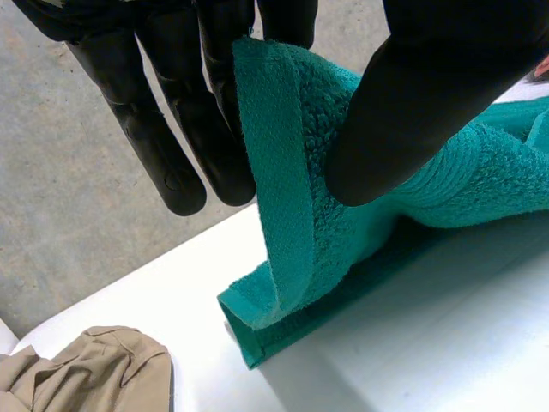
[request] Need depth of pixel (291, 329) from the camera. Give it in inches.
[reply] 11.4 inches from the camera.
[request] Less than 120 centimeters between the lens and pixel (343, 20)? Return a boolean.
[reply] True
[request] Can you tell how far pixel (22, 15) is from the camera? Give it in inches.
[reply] About 21.9 inches from the camera.
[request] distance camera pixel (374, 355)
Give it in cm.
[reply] Roughly 23.2 centimeters.
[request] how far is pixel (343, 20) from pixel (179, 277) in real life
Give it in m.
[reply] Just about 0.664 meters.
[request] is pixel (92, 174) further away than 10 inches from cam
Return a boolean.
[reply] True
